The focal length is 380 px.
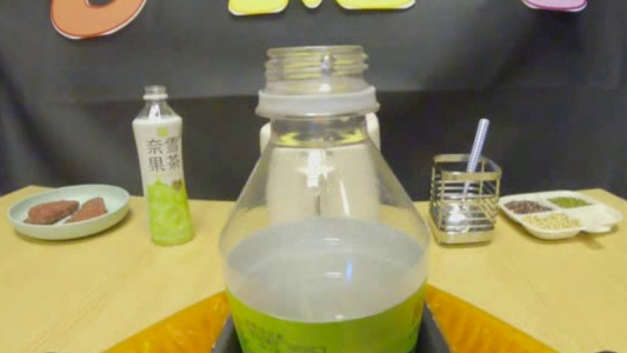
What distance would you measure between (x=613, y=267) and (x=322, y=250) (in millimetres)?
402

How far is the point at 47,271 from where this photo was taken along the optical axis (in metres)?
0.337

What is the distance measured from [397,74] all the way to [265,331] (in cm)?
59.4

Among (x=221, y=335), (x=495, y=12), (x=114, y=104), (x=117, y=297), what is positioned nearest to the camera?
(x=221, y=335)

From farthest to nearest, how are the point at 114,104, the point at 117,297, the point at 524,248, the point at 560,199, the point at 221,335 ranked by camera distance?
the point at 114,104, the point at 560,199, the point at 524,248, the point at 117,297, the point at 221,335

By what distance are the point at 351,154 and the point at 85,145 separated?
0.759 meters

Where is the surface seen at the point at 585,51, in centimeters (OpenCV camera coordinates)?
(52.8, -26.5, 55.7)

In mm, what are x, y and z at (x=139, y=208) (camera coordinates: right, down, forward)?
(-288, 67, 582)

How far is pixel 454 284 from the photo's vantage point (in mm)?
345

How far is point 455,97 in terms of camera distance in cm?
61.5

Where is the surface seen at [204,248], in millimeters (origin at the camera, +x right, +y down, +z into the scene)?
(-133, 103, 444)

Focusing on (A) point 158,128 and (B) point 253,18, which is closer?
(A) point 158,128

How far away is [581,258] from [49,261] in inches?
24.28

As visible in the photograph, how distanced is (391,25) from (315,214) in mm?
602

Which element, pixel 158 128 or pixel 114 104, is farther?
pixel 114 104

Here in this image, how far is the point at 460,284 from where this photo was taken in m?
0.342

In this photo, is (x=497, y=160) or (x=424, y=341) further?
(x=497, y=160)

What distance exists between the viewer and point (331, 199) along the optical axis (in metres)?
0.100

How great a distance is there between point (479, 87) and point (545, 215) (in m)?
0.298

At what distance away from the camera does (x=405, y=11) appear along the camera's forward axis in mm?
589

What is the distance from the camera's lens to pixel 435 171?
47.9 centimetres

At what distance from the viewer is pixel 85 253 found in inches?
15.76

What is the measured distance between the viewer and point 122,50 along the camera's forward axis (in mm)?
639
